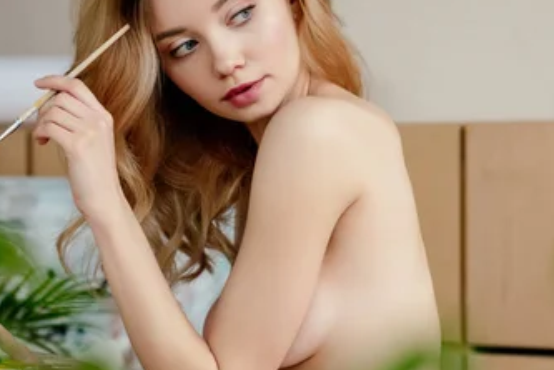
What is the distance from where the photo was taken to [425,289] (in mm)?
1275

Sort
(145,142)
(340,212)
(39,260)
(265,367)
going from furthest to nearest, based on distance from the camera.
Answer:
(145,142)
(340,212)
(265,367)
(39,260)

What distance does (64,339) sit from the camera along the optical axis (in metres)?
2.52

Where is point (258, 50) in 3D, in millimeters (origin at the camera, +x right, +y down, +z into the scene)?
(-17, -129, 1291)

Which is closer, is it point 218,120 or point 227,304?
point 227,304

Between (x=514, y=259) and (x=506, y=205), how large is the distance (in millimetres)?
95

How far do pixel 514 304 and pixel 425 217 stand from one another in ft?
0.72

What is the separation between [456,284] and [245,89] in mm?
1210

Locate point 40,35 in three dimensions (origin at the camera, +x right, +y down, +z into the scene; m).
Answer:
(-0.54, -0.34, 3.07)

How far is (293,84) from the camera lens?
1377 mm

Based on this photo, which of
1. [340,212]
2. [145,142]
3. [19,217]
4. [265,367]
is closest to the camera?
[265,367]

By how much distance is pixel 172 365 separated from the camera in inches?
42.9

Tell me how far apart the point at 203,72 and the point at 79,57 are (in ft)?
0.69

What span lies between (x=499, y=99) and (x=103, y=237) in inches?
68.3

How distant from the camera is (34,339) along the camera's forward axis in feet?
7.49

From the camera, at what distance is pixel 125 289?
3.62ft

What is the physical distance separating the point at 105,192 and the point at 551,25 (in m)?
1.73

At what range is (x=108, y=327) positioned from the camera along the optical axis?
250cm

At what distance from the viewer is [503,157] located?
2.40 meters

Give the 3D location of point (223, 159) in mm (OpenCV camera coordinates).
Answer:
(-62, -30, 1561)

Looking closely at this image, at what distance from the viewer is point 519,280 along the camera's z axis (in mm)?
2366

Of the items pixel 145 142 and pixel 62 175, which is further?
pixel 62 175

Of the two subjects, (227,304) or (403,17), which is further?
(403,17)
